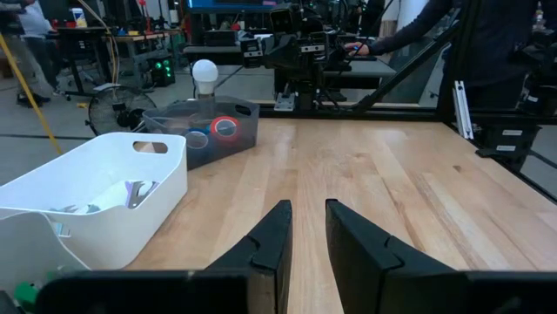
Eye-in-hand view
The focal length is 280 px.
For alignment with the white bin at (x=110, y=234), what lateral step should the arm take, in inches?
left by 6.9 in
My hand camera: how far up or down to the white bin at (x=110, y=234) from my aim, in inches?
down by 4.1 in
Is the white bin at (x=110, y=234) beyond where the jaws end up after a 8 in advance along their pointing direction? Reply YES or NO.
NO
